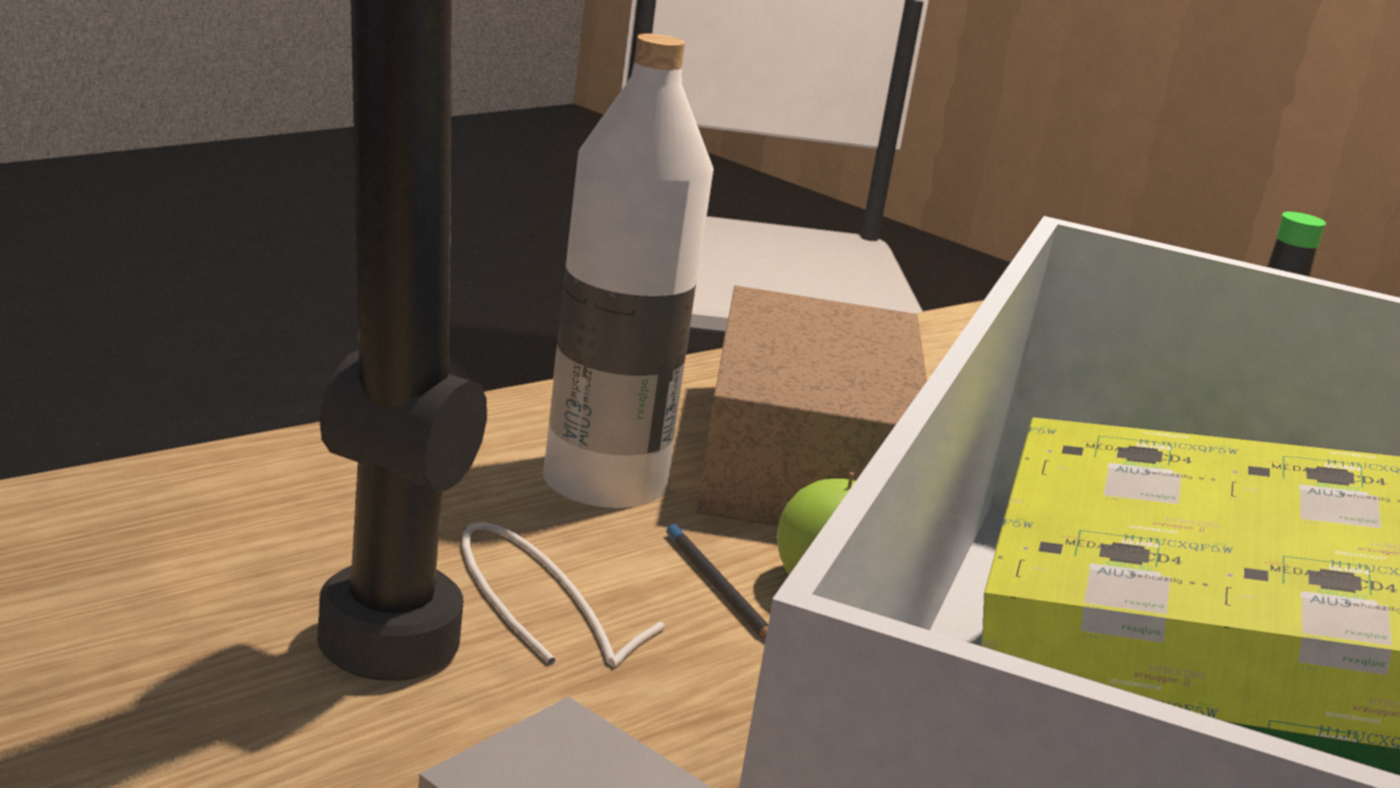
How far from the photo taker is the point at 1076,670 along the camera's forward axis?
2.654 feet

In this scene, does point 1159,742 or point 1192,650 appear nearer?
point 1159,742

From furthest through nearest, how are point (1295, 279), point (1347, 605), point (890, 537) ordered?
point (1295, 279), point (1347, 605), point (890, 537)

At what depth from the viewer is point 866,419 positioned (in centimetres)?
104.8

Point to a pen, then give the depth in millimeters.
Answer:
(718,580), 988 millimeters

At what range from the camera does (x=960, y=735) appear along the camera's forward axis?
1.787 ft

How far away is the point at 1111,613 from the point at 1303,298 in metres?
0.351

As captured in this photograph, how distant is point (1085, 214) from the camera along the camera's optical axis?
3.826 meters

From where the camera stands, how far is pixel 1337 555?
2.675 ft

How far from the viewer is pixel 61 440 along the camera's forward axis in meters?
2.421

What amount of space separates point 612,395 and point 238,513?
0.820 ft

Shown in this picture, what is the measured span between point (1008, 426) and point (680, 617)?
30.4 cm

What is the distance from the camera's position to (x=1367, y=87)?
3.328 metres

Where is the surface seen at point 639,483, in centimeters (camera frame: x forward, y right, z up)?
(107.5, -4.1, -6.1)

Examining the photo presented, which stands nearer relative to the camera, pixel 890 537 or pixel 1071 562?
pixel 890 537

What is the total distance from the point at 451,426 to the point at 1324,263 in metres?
3.065

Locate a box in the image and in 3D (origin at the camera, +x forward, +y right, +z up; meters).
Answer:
(803,397), at (1.067, 0.070, -0.002)

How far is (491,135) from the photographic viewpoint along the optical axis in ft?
14.520

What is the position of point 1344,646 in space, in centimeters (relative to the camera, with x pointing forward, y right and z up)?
(75.4, 30.9, -12.1)
